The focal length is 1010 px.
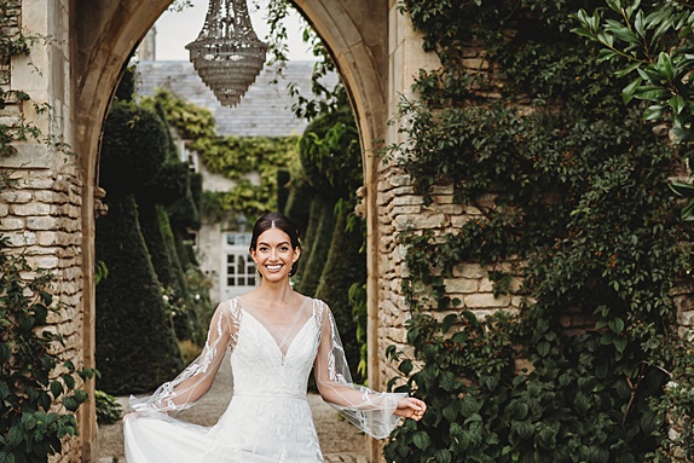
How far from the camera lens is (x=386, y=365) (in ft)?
26.4

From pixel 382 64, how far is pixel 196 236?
14.7 m

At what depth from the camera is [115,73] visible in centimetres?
886

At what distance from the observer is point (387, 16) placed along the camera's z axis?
8.79 m

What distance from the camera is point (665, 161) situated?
244 inches

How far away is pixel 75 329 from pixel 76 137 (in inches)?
67.9

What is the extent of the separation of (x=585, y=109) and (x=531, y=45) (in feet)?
1.85

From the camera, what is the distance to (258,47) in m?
8.30

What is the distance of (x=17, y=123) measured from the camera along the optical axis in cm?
664

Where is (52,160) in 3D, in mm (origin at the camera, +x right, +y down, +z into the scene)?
(-1986, -479, 6737)

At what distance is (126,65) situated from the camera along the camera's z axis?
9.20 meters

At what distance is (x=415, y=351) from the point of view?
6657 mm

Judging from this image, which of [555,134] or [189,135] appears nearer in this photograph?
[555,134]

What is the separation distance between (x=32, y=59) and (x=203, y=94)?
20.0 metres

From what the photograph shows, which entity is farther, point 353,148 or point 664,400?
point 353,148

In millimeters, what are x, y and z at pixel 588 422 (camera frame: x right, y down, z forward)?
(1454, 1157, 6110)

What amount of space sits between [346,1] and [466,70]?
7.53ft

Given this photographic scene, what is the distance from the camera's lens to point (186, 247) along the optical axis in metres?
19.5

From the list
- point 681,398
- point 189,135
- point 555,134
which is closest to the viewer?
point 681,398

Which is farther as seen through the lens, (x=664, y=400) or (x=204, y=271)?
(x=204, y=271)

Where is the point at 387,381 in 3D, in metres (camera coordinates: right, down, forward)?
(0.32, 1.20, 8.02)

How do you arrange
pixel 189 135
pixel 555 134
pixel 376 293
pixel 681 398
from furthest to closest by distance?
pixel 189 135 > pixel 376 293 > pixel 555 134 > pixel 681 398

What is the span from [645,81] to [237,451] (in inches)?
105
